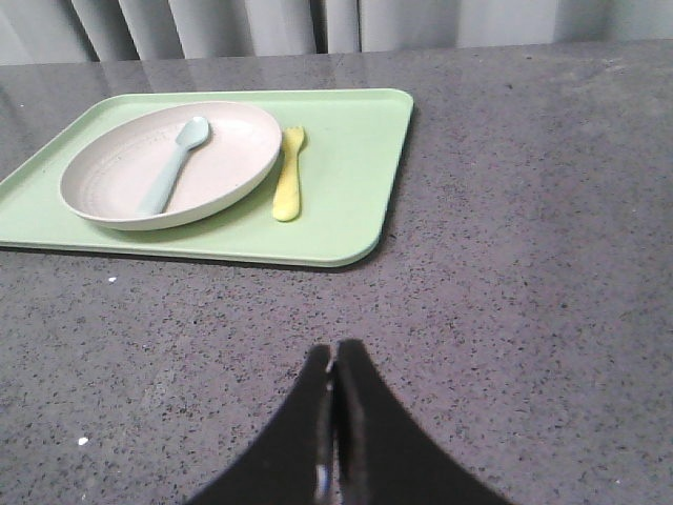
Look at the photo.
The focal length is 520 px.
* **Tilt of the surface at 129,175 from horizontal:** 3°
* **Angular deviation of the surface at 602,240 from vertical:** 90°
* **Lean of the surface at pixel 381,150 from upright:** 89°
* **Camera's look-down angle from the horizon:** 42°
